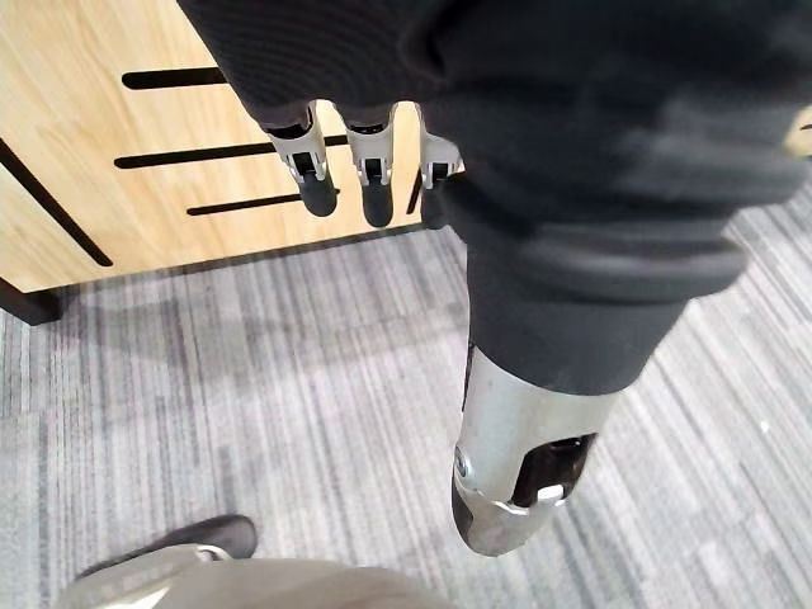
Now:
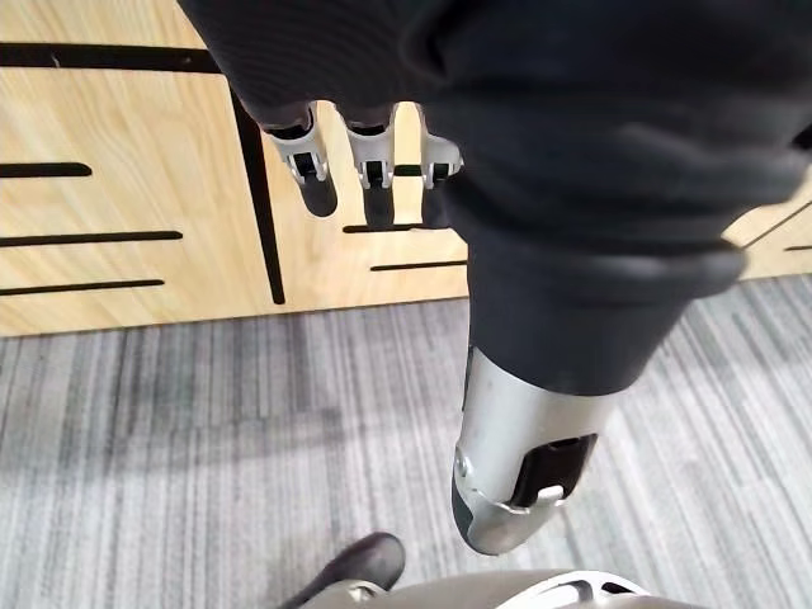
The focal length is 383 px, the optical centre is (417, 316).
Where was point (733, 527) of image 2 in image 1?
[787, 362]
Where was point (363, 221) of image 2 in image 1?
hidden
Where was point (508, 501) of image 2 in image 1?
on the gripper
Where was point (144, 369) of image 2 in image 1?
[296, 288]
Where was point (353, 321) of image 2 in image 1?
[451, 234]
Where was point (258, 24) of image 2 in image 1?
on the gripper
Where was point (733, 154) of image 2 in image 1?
on the gripper
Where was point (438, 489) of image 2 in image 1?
hidden
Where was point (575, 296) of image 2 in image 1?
on the gripper
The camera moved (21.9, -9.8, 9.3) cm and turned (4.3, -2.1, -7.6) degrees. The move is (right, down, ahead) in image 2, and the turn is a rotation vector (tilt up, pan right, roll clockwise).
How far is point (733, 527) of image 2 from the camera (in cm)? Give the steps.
Match in image 1: (787, 362)
Lens distortion: small
With the camera's turn undone = (787, 362) rotated by (-4.3, 2.1, 7.6) degrees = (810, 446)
Parallax in y = 446 − 527 = -81 px
Pixels from centre = 446 − 316 = 130 px
Depth = (focal length × move down − pixels from centre × move ahead) / parallax = (383 × (-9.8) − 130 × 9.3) / (-81) = (-3753.4 − 1209) / (-81) = -4962.4 / (-81) = 61.3 cm
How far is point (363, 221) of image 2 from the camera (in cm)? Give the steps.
Match in image 1: hidden, so can't triangulate
Depth by eye ≈ 41.1 cm
